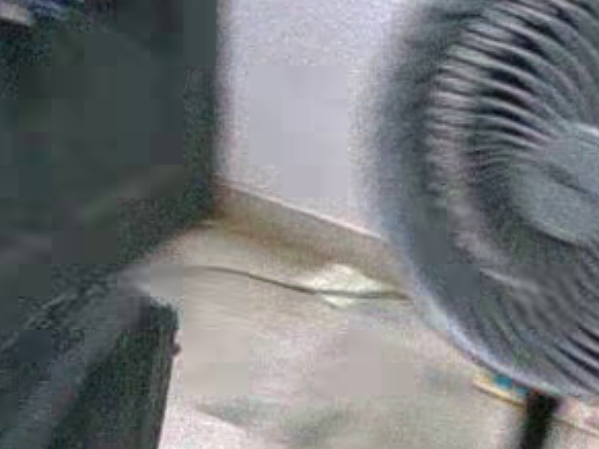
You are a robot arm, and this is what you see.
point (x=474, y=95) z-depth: 0.44 m
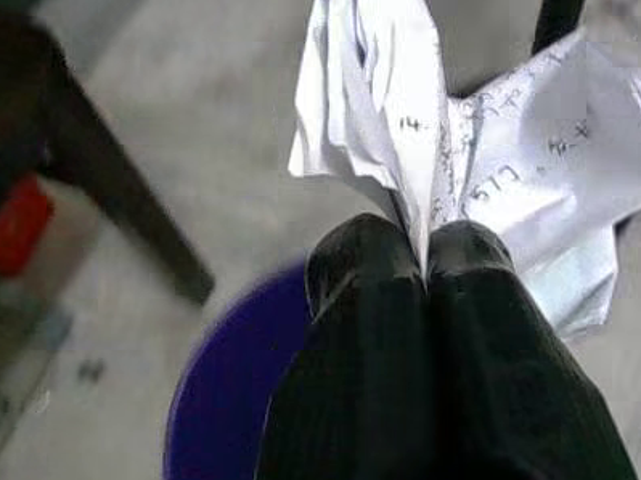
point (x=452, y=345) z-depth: 0.07 m
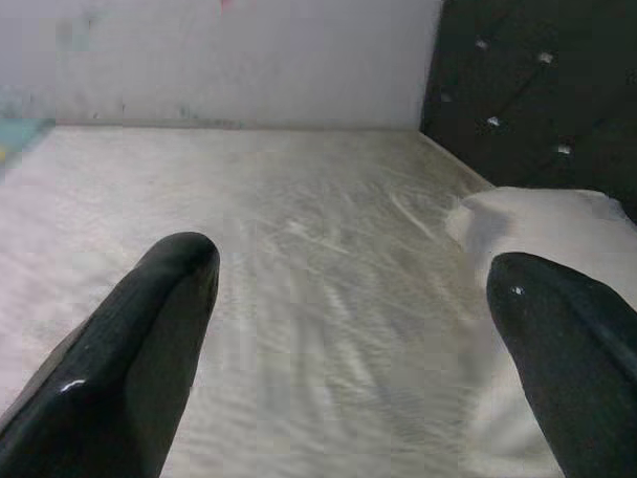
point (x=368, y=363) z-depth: 0.58 m
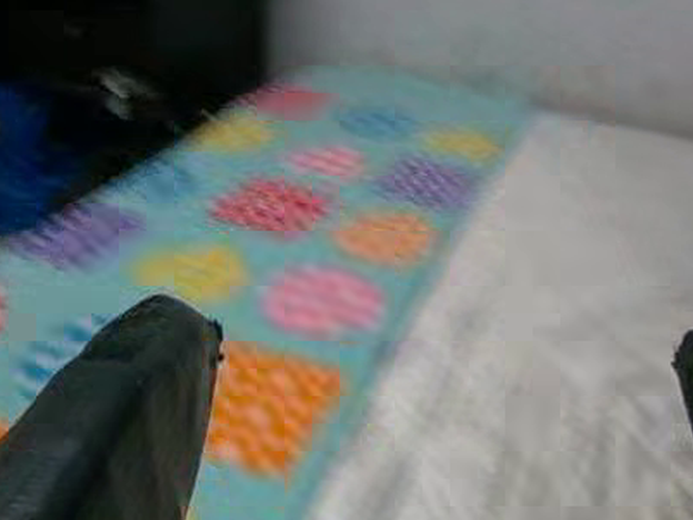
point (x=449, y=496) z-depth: 0.51 m
